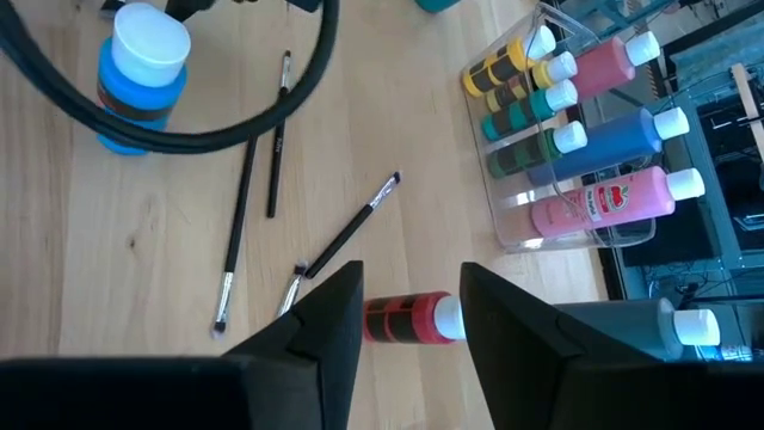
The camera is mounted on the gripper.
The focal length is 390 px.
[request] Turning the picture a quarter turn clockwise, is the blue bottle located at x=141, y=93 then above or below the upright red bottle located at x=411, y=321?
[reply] Above
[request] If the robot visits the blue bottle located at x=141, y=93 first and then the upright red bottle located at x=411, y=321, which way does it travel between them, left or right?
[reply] Right
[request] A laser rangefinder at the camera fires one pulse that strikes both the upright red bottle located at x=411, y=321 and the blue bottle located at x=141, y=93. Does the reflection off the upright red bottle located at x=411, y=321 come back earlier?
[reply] No
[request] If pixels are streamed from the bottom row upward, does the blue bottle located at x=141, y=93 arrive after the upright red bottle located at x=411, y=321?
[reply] Yes
